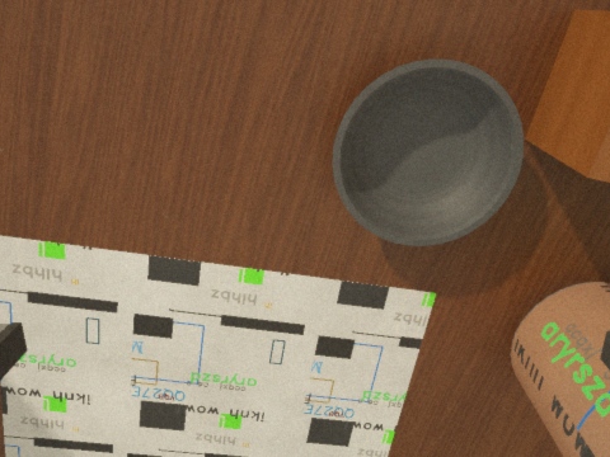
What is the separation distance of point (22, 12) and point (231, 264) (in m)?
0.13

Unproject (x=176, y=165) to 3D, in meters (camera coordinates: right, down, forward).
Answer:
(-0.056, -0.027, 0.235)

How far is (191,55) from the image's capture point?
0.22 m

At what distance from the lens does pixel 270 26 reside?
0.21 metres

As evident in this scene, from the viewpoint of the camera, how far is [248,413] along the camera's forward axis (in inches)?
11.45

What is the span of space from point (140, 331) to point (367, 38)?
6.90 inches

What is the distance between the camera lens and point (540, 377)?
0.790 feet

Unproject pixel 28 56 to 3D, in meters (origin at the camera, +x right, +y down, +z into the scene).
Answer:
(-0.110, -0.068, 0.216)

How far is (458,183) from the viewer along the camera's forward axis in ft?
0.77

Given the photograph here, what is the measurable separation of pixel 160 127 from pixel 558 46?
0.17m

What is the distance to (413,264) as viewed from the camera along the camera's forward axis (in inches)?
10.13

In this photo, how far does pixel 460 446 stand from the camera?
30.5 cm

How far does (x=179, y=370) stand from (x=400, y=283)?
0.12 metres

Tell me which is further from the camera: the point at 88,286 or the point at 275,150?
the point at 88,286

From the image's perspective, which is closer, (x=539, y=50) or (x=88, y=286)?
(x=539, y=50)

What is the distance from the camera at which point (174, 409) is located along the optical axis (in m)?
0.29

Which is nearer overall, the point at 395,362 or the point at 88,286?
the point at 88,286

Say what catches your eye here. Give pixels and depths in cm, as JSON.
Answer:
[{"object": "can", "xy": [582, 381], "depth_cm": 21.6}, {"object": "bowl", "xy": [427, 152], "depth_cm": 23.1}]
